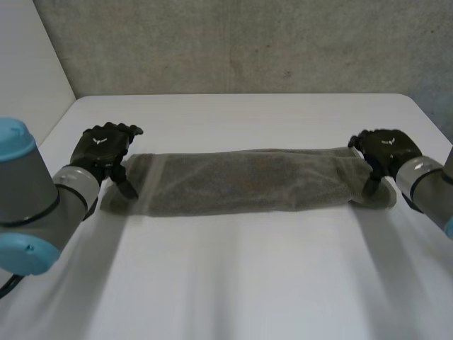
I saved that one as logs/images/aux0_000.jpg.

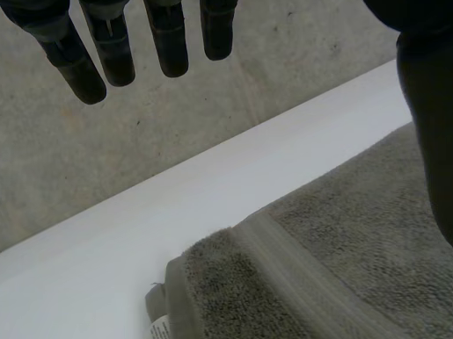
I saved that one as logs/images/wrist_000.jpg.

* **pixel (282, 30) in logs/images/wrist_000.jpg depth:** 66.9 cm
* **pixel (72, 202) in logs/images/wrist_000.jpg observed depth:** 61.2 cm
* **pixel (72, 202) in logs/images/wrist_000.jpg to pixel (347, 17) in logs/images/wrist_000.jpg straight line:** 63.9 cm
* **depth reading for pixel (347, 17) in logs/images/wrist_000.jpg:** 70.5 cm
